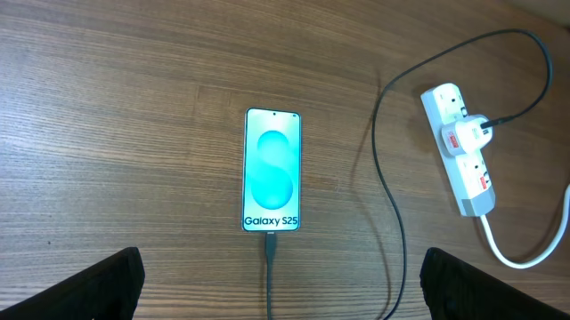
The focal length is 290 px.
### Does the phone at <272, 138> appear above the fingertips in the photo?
yes

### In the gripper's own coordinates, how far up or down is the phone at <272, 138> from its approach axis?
down 57 millimetres

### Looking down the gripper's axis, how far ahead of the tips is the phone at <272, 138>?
approx. 255 millimetres

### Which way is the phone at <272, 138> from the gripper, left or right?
left

